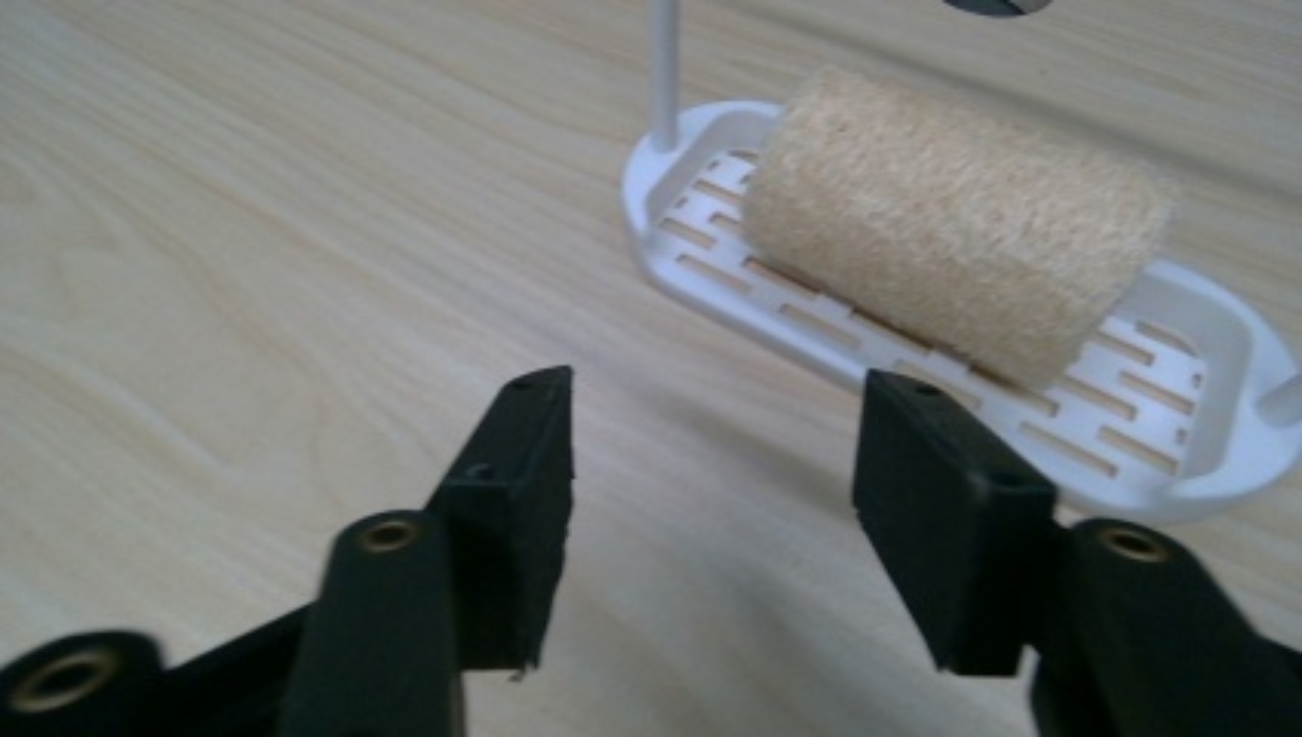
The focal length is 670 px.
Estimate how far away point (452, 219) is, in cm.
19.5
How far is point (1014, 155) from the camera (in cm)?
13.1
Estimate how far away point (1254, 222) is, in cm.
18.7
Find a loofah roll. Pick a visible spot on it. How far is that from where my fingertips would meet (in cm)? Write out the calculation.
Where the fingertips would meet: pixel (702, 407), depth ~ 11.2 cm
Loofah roll: pixel (978, 225), depth ~ 13.0 cm
Ahead = object depth - fingertip depth = 13.0 - 11.2 = 1.8 cm
Right of the fingertips ~ 5.5 cm
Down from the fingertips ~ -3.4 cm
Total distance = sqrt(ahead**2 + right**2 + down**2) = sqrt(1.8**2 + 5.5**2 + (-3.4)**2) = 6.7 cm
